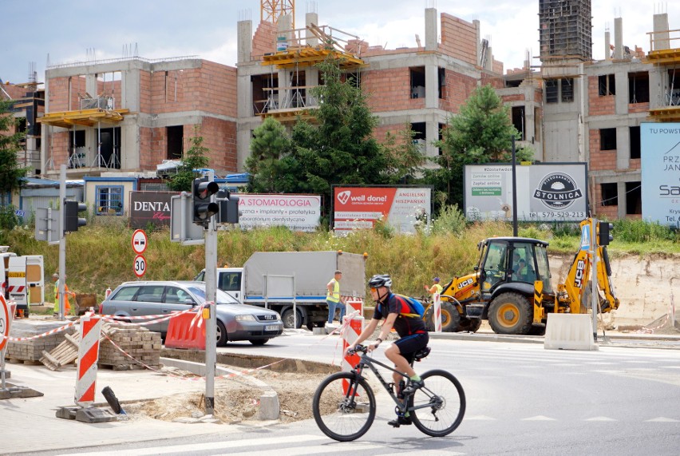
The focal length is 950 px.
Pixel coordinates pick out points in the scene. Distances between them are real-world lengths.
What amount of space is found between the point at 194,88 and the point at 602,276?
41070mm

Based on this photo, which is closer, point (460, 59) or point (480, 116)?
point (480, 116)

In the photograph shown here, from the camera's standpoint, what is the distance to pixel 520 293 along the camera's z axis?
26.8 meters

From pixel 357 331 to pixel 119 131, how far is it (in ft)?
176

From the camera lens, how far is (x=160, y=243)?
46.9 metres

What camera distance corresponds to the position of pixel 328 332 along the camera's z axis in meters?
27.8

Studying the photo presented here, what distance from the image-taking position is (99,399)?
1251 centimetres

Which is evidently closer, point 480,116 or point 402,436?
point 402,436

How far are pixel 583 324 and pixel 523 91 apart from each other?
4042 centimetres

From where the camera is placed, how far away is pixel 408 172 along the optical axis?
52156 millimetres

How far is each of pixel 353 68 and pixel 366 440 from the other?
51284mm

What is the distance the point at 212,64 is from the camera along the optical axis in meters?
63.0

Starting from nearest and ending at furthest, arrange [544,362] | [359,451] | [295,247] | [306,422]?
1. [359,451]
2. [306,422]
3. [544,362]
4. [295,247]

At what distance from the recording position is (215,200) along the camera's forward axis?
11805 mm

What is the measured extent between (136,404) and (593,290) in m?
14.5

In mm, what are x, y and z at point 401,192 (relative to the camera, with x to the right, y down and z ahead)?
(2915, -1715, 45156)

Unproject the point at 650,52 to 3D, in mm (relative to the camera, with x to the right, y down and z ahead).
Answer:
(18737, -10583, 57000)

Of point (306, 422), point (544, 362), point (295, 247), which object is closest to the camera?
point (306, 422)

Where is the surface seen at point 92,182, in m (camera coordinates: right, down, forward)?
(-14.47, -2.66, 55.22)

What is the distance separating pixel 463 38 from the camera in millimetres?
62000

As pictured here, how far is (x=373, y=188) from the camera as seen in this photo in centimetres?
4503

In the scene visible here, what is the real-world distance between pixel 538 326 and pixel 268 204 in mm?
21396
